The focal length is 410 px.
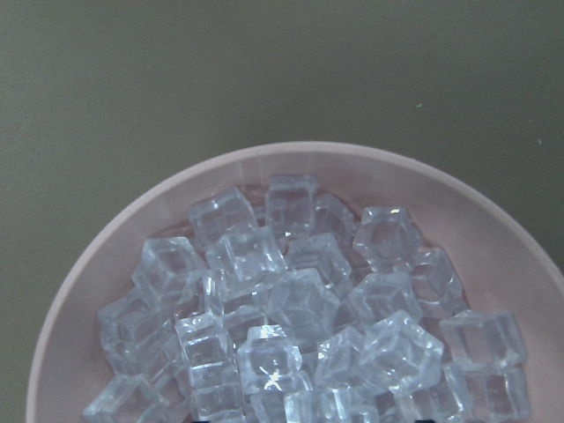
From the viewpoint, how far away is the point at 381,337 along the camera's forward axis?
0.540ft

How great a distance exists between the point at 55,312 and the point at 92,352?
1.41 inches

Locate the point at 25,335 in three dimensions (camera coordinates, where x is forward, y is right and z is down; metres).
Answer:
(0.247, -0.155, 0.073)

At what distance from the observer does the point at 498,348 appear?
16.5 cm

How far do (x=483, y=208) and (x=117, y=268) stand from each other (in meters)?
0.137

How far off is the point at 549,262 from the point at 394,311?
0.202 feet

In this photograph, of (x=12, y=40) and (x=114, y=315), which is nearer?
(x=114, y=315)

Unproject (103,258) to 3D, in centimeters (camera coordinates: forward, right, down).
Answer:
(15.1, -6.6, 1.7)

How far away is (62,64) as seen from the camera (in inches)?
9.70

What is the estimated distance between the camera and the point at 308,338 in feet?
0.556

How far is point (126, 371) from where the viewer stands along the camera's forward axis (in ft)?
0.576

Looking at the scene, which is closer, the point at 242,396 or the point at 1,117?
the point at 242,396

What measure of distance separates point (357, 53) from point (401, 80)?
3.0cm

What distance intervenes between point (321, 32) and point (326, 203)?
0.113 metres

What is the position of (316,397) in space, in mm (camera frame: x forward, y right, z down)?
(173, 15, 78)

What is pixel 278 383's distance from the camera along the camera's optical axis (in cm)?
17.3

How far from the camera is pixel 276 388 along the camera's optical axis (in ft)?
0.569

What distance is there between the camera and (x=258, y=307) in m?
0.173

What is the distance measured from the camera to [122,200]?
0.799 ft

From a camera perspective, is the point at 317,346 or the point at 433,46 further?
the point at 433,46

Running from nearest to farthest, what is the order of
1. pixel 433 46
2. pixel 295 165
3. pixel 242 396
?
1. pixel 295 165
2. pixel 242 396
3. pixel 433 46

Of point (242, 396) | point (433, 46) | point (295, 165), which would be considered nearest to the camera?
point (295, 165)

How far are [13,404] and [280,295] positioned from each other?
0.656 feet
